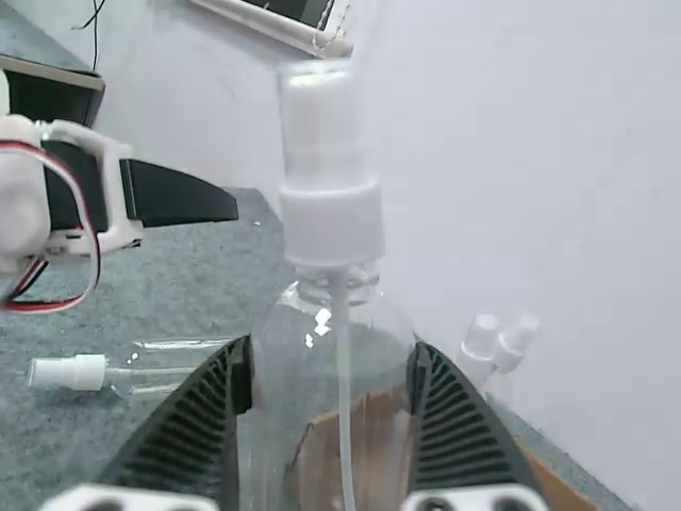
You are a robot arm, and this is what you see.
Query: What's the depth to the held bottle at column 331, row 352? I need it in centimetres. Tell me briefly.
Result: From the lens, the held bottle at column 331, row 352 is about 11.4 centimetres away.
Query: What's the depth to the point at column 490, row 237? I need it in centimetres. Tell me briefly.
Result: From the lens, the point at column 490, row 237 is about 54.6 centimetres away.
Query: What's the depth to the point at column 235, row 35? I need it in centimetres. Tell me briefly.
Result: From the lens, the point at column 235, row 35 is about 81.9 centimetres away.
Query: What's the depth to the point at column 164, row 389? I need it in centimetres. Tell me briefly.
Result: From the lens, the point at column 164, row 389 is about 35.7 centimetres away.
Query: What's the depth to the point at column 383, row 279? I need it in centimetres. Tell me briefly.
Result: From the lens, the point at column 383, row 279 is about 64.1 centimetres away.
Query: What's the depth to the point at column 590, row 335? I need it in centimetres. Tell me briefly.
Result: From the lens, the point at column 590, row 335 is about 48.1 centimetres away.
